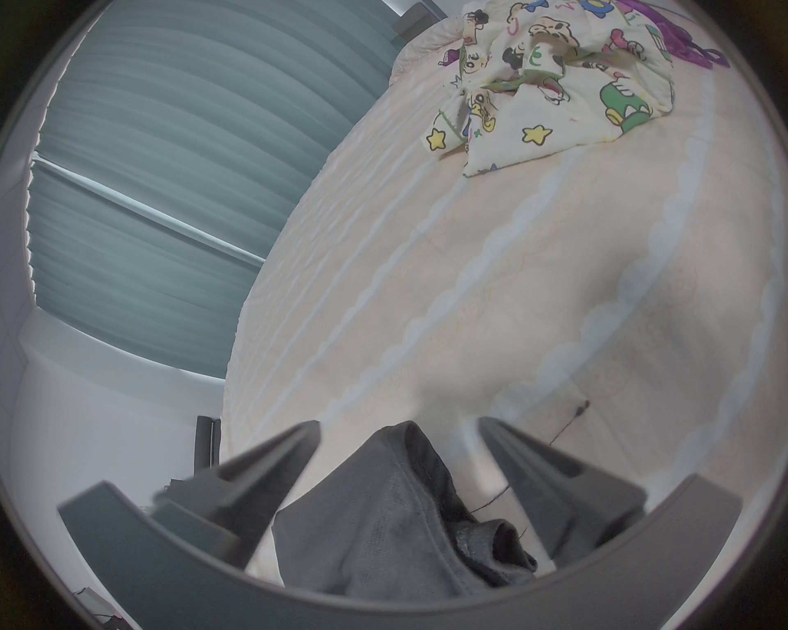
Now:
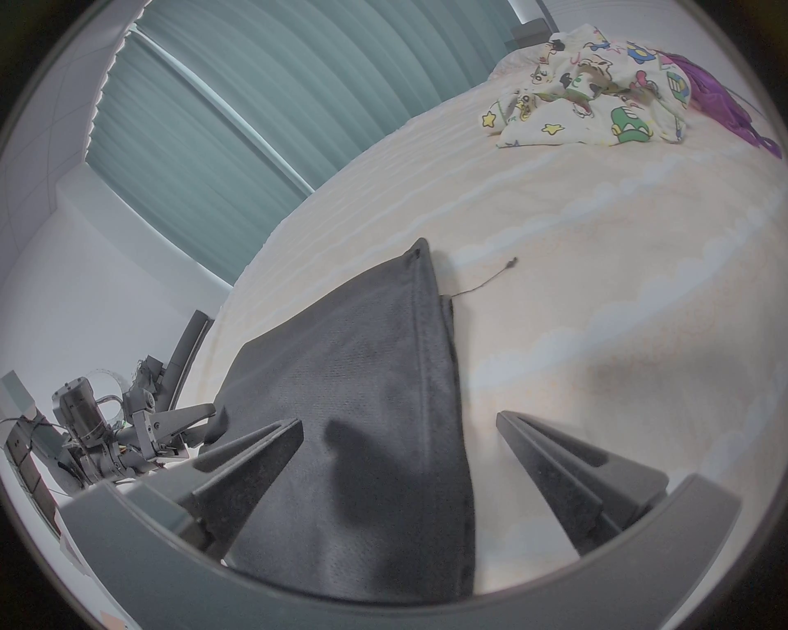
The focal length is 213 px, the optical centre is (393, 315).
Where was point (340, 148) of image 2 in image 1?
[273, 208]
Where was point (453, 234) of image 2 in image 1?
[480, 359]
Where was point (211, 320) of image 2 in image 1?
[216, 421]
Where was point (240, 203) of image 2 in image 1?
[197, 297]
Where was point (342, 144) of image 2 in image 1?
[273, 203]
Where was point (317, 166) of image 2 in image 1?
[257, 234]
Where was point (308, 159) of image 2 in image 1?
[245, 231]
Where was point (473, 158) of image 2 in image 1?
[440, 201]
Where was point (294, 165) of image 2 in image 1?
[235, 242]
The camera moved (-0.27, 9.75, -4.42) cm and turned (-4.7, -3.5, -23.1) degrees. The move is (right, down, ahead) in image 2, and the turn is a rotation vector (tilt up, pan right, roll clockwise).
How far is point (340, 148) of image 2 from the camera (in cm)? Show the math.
In image 1: (273, 208)
Lens distortion: too large to triangulate
Depth ≈ 115.4 cm
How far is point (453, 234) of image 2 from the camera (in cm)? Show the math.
In image 1: (480, 359)
Lens distortion: small
Corrected for the turn = (480, 359) rotated by (4.7, 3.5, 23.1) degrees = (472, 375)
Parallax in y = 375 - 234 = 141 px
Pixels from centre = 375 - 315 = 60 px
Depth = (focal length × move down - pixels from centre × move ahead) / parallax = (213 × 9.75 - 60 × (-4.42)) / 141 = (2076.75 - (-265.2)) / 141 = 2341.95 / 141 = 16.6 cm
